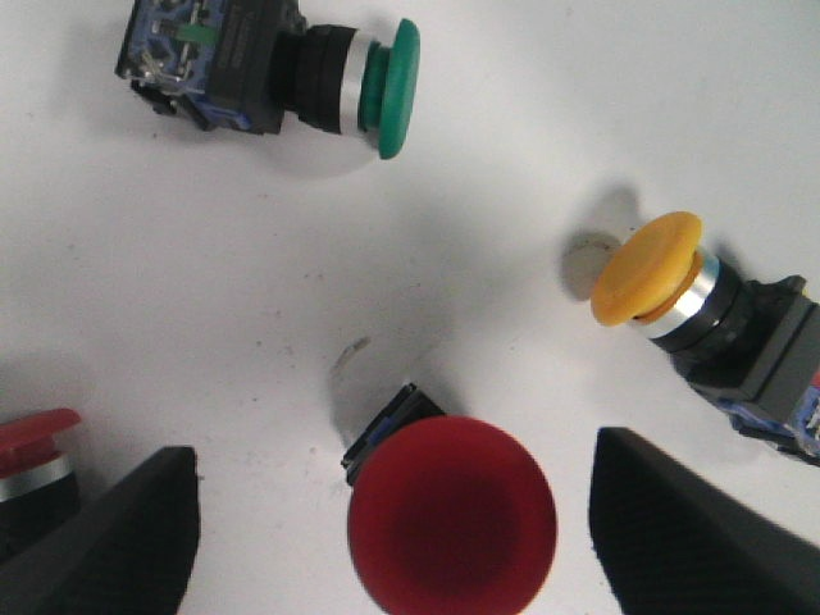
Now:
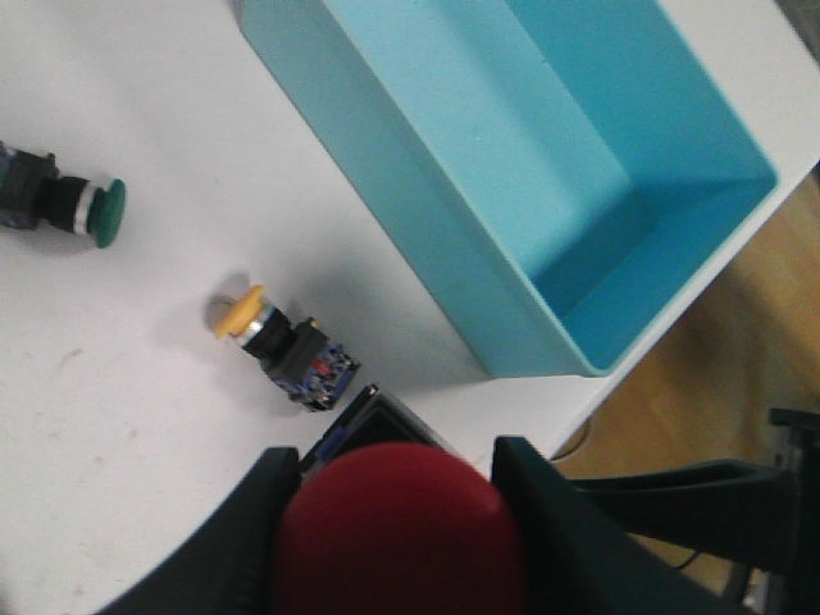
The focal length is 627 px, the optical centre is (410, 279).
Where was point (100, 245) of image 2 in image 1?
[385, 153]
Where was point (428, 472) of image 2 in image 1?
on the gripper
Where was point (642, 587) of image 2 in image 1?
on the gripper
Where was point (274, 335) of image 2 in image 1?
[728, 321]
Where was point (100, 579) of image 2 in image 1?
out of view
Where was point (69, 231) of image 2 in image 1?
[332, 129]
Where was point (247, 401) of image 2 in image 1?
[653, 433]
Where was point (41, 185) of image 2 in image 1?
[278, 47]
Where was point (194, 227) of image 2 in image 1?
[535, 105]
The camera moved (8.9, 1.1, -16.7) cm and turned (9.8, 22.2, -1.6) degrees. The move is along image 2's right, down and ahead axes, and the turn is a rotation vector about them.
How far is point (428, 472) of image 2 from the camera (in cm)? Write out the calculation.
Same point in image 1: it moves with the camera, so can't triangulate
Depth by eye: about 8.6 cm
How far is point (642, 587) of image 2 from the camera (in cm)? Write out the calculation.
Same point in image 1: it moves with the camera, so can't triangulate
Depth by eye: about 6.4 cm
